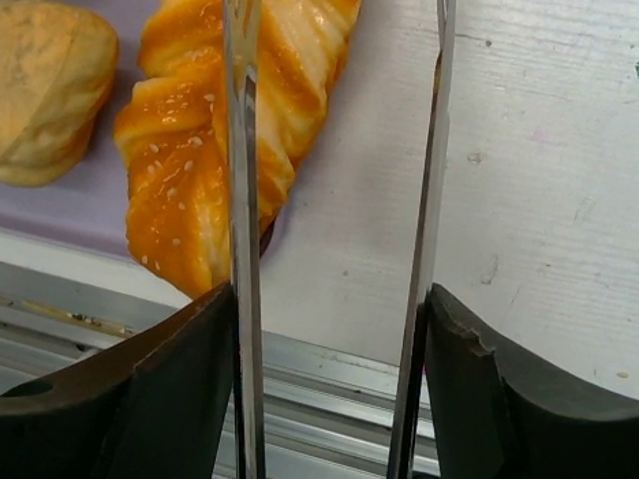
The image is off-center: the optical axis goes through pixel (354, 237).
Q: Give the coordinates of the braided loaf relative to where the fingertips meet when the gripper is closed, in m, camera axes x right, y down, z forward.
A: -0.017, -0.075, 0.042
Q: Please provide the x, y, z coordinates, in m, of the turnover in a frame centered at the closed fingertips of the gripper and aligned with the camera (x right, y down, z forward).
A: -0.127, -0.077, 0.062
